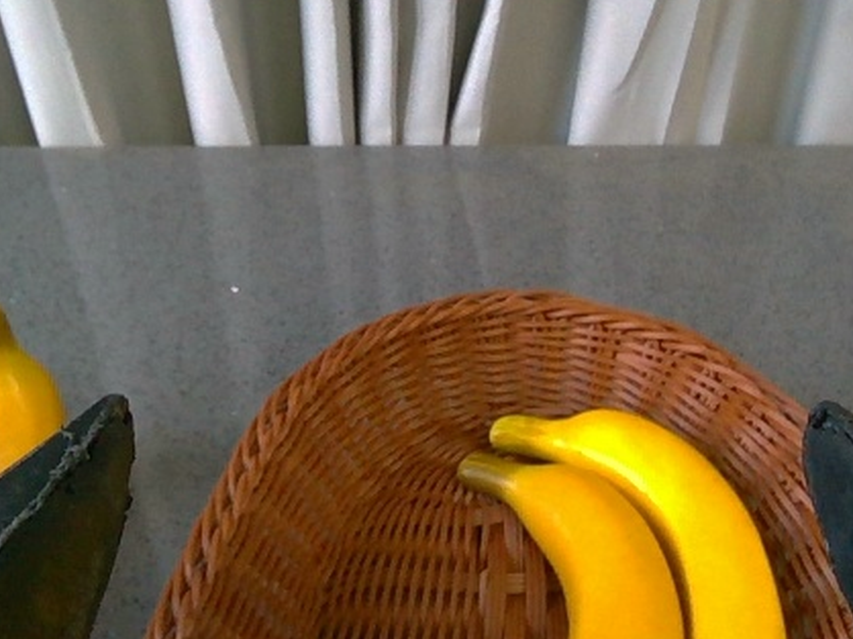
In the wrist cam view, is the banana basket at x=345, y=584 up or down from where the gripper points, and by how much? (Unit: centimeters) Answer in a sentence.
Move 21.5 cm down.

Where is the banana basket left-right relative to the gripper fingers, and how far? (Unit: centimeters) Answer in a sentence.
That's 3.1 cm left.

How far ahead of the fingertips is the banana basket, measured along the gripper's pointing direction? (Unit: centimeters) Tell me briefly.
Around 13.9 cm forward.

